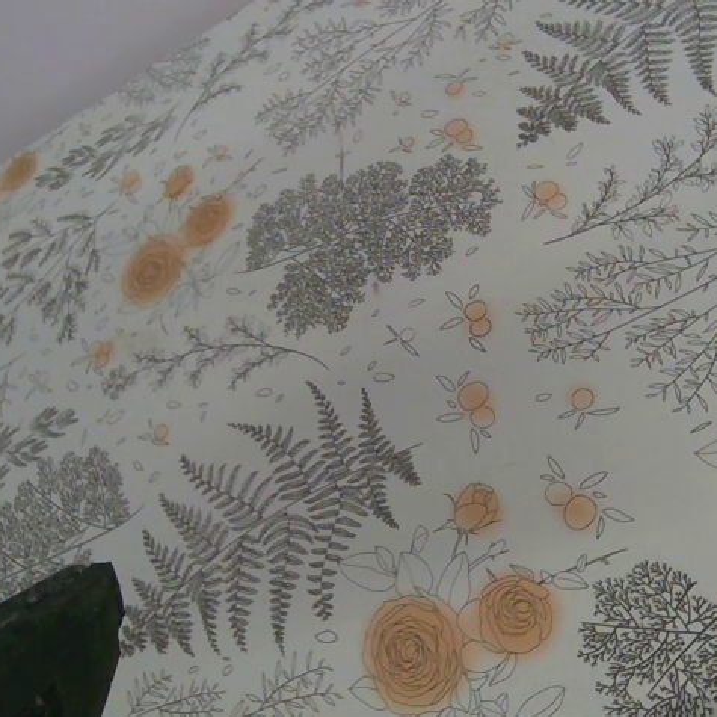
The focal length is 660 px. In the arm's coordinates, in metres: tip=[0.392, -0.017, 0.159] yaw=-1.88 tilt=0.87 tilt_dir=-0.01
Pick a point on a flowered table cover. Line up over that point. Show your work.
Flowered table cover: at (516, 301)
Going straight down, the gripper lands at: (571, 610)
Offset right in the image ≈ -0.010 m
Offset up in the image ≈ 0.119 m
Image right, in the arm's axes = (cos(yaw), sin(yaw)) = (cos(-1.88), sin(-1.88)) = (-0.304, -0.953)
Image up, in the arm's axes = (-sin(yaw), cos(yaw)) = (0.953, -0.304)
Move = offset right × image right + offset up × image up = -0.010 × (-0.304, -0.953) + 0.119 × (0.953, -0.304) = (0.116, -0.027) m
New position = tip + move = (0.392, -0.017) + (0.116, -0.027) = (0.508, -0.044) m
Length of the move = √(0.116² + (-0.027)²) = 0.119 m
Already lined up (within 0.02 m)? 0.119 ≥ 0.02, so no
